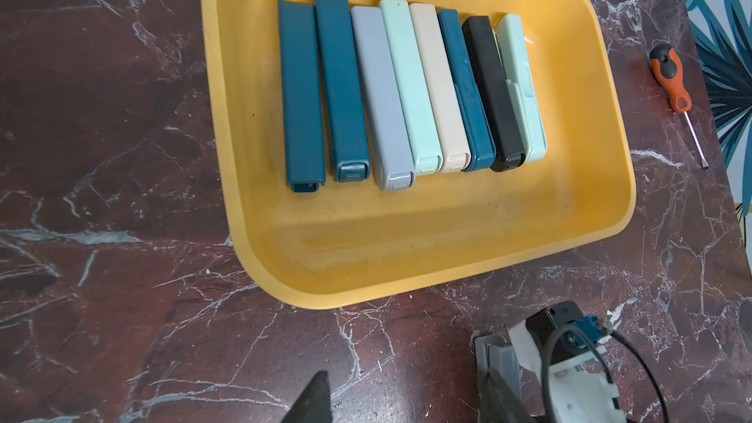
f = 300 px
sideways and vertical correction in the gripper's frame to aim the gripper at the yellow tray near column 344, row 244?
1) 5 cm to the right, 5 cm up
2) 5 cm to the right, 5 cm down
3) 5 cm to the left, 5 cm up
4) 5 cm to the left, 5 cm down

4

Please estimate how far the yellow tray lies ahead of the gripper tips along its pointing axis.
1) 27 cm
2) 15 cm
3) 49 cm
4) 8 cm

2

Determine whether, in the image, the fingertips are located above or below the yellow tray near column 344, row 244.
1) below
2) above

1

